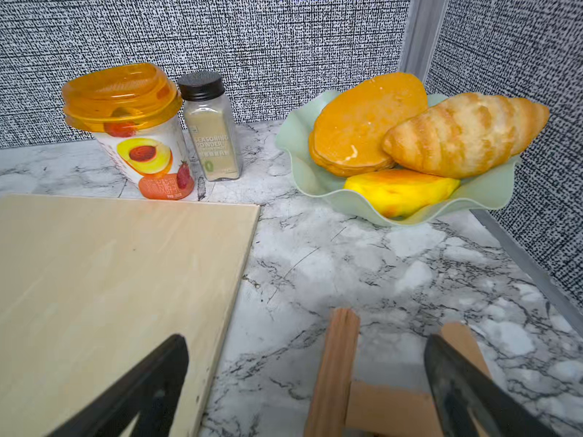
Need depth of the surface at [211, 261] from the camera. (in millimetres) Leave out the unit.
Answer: 230
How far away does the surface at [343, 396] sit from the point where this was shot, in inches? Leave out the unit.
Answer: 5.3
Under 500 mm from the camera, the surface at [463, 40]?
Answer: yes
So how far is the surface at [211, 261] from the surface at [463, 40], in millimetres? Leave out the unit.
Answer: 421
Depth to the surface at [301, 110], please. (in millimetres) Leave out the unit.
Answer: 299
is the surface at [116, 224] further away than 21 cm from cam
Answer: yes
